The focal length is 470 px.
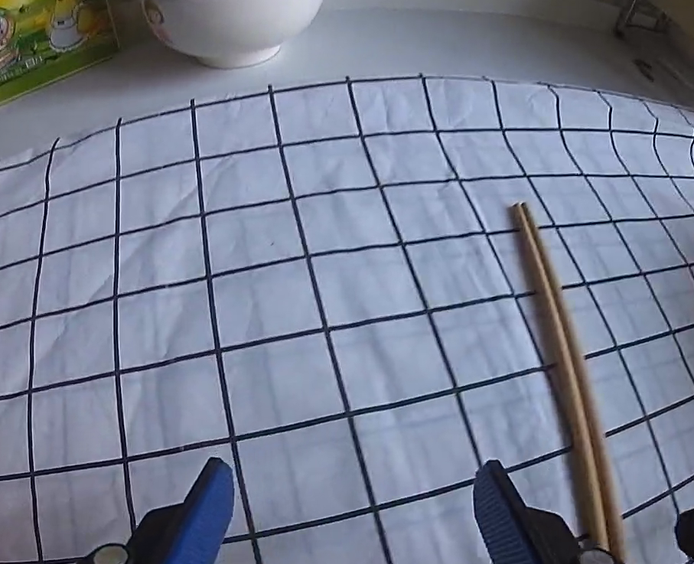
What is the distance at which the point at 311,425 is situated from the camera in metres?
0.178

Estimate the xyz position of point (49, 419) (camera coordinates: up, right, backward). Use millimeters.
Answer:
(-56, -132, -169)

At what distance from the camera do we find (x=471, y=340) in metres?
0.204

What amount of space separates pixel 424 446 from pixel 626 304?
0.466 ft

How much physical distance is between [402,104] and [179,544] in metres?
0.263

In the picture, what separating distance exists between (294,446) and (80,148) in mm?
216

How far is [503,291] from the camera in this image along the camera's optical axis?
0.720ft

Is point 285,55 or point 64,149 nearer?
point 64,149

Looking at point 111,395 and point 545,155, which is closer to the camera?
point 111,395

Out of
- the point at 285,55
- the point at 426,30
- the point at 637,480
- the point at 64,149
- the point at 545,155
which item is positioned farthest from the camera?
the point at 426,30

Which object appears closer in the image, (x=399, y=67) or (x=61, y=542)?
(x=61, y=542)

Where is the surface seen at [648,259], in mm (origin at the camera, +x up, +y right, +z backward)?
(20, 183, -244)

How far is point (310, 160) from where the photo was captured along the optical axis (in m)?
0.255

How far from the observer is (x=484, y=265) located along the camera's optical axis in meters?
0.227

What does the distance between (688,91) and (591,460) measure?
0.433 meters

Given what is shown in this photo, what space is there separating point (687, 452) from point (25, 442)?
0.316m

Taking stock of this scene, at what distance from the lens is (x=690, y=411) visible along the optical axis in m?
0.191

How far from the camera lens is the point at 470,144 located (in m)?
0.276

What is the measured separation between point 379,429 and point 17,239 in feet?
0.727

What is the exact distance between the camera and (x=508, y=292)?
0.720 feet

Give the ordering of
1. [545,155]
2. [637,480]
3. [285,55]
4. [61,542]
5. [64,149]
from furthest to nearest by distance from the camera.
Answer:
[285,55] → [545,155] → [64,149] → [637,480] → [61,542]

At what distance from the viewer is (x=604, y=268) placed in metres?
0.236

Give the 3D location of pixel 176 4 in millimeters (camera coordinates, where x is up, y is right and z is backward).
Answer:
(174, -103, -238)
